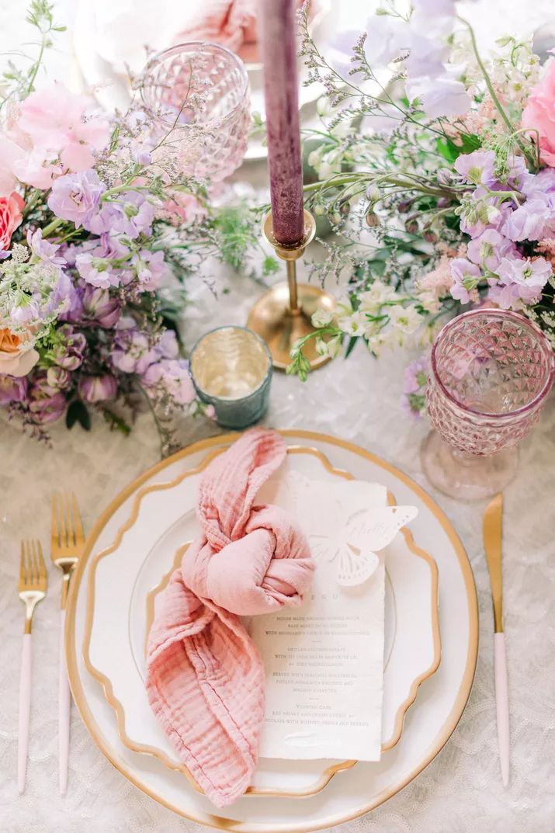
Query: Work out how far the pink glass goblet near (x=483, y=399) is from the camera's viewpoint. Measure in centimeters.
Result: The z-distance from the camera to the pink glass goblet near (x=483, y=399) is 97.4 centimetres.
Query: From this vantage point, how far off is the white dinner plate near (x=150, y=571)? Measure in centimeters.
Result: Seen from the camera, the white dinner plate near (x=150, y=571) lies at a depth of 95.3 centimetres.
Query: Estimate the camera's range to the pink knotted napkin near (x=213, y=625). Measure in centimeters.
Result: The camera sees the pink knotted napkin near (x=213, y=625) at a depth of 91.5 centimetres.
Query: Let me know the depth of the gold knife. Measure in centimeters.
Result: Seen from the camera, the gold knife lies at a depth of 93.1 centimetres.
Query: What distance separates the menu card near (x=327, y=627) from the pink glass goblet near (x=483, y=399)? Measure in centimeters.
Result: As the crow flies, the menu card near (x=327, y=627) to the pink glass goblet near (x=483, y=399) is 21.7 centimetres.
